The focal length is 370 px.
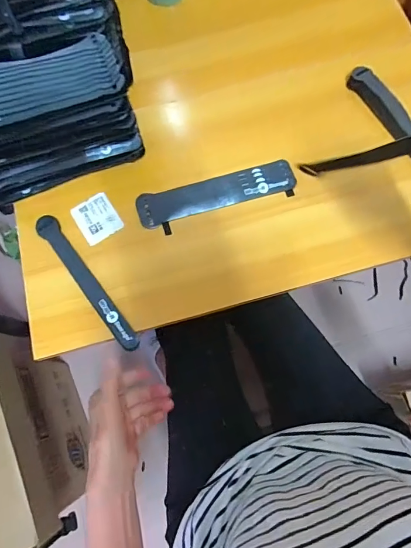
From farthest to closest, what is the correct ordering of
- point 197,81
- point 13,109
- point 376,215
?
point 197,81, point 376,215, point 13,109

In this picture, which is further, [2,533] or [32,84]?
[2,533]

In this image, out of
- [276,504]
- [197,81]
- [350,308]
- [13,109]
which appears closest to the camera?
[276,504]

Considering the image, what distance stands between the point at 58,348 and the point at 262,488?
27.8 cm

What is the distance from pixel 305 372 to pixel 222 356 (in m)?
0.13

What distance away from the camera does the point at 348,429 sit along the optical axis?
1.458 feet

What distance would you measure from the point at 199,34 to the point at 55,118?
1.236ft

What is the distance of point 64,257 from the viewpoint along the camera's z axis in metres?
0.46

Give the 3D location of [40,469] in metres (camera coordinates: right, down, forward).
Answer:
(-0.261, 0.308, 0.595)

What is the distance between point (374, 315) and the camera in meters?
0.92

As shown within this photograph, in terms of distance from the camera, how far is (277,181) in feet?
1.56

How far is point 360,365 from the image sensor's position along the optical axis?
90.5 cm

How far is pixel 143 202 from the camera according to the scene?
0.48 metres

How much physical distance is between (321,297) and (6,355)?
69.5 cm

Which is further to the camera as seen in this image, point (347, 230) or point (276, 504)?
point (347, 230)

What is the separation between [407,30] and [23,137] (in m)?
0.55

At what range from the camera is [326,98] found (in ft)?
2.06

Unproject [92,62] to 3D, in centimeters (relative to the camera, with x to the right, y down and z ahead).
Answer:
(-12.2, -22.9, 40.6)

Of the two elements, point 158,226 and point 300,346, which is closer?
point 158,226

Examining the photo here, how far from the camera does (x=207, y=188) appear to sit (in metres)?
0.48

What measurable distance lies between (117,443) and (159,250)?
21.9cm

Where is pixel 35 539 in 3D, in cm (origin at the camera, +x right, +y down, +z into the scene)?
(-22.9, 35.7, 50.7)

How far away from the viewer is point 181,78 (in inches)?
26.65
